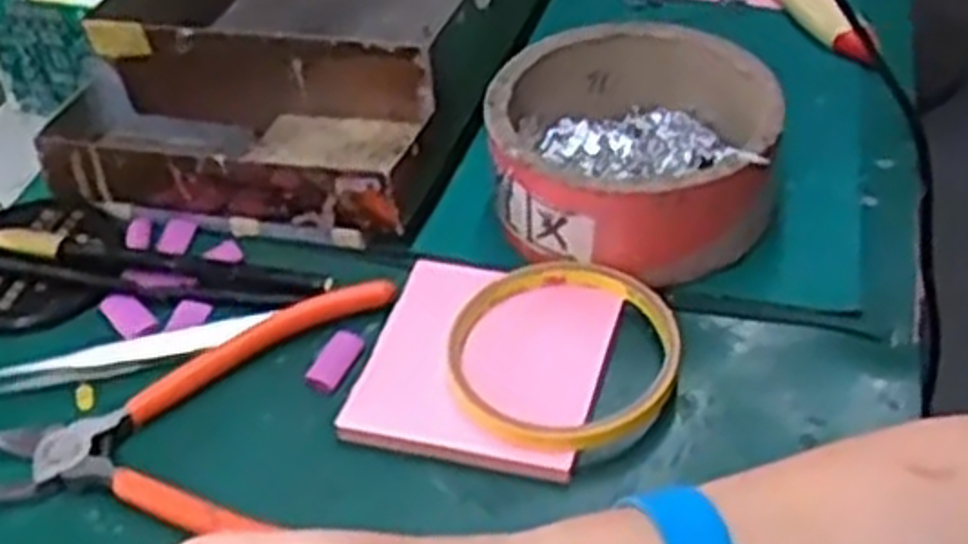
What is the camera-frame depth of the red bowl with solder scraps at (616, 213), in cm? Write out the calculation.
Edge pixels: (484, 124), (785, 124)
True span across the view ≈ 12.9 cm
Span in pixels = 785 − 484 = 301 px
Focal length ≈ 1190 px
Distance = focal length × true span ÷ span in pixels = 1190 × 12.9 ÷ 301 = 51.0 cm
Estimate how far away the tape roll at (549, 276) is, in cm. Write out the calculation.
Edge pixels: (447, 358), (681, 358)
True span across the view ≈ 8.7 cm
Span in pixels = 681 − 447 = 234 px
Distance = focal length × true span ÷ span in pixels = 1190 × 8.7 ÷ 234 = 44.2 cm
